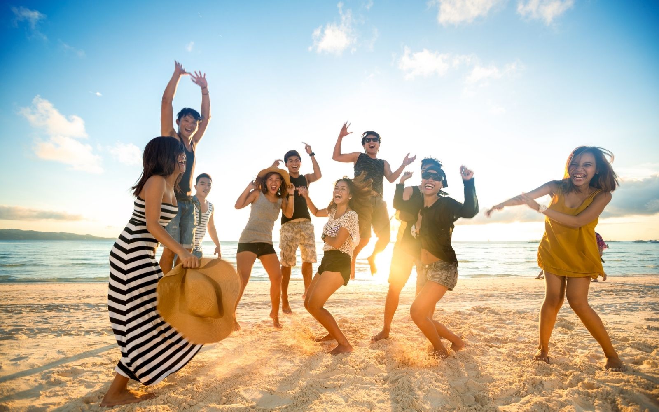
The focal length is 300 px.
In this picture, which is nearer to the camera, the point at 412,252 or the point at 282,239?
the point at 412,252

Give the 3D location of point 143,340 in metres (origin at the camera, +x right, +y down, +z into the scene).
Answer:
(-1.61, 1.17, 2.63)

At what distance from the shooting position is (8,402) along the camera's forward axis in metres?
2.69

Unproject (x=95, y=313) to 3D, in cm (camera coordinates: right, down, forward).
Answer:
(-500, 230, 650)

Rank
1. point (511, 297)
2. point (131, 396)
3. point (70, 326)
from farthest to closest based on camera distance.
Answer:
point (511, 297) > point (70, 326) > point (131, 396)

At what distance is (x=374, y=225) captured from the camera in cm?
594

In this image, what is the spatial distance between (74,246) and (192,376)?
53956mm

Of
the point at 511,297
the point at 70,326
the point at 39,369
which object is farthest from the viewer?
the point at 511,297

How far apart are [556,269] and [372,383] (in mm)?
2556

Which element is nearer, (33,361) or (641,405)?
(641,405)

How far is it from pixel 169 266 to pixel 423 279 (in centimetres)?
383

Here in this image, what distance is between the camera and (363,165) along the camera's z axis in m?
5.80

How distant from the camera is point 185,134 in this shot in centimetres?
455

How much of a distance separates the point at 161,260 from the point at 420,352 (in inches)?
157

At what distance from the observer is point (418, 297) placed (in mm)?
3756

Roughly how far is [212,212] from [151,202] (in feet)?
15.8

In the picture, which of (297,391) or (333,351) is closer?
(297,391)

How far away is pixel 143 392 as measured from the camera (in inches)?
113

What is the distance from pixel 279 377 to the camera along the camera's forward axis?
10.8ft

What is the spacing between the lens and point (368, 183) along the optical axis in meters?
4.69

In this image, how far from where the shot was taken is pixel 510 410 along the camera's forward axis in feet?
8.61

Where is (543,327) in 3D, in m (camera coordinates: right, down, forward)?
(2.64, 1.50, 3.75)

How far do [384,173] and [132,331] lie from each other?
15.5 ft
